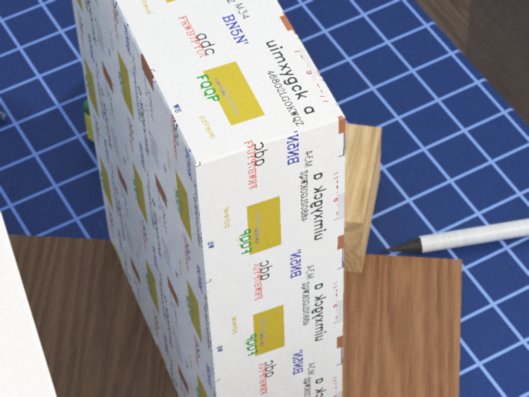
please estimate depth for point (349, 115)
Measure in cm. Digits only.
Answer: 92.7
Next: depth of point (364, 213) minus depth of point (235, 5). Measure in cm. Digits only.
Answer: 19.0
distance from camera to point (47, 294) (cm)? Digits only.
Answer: 85.4
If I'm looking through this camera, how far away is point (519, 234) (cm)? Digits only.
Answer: 86.3
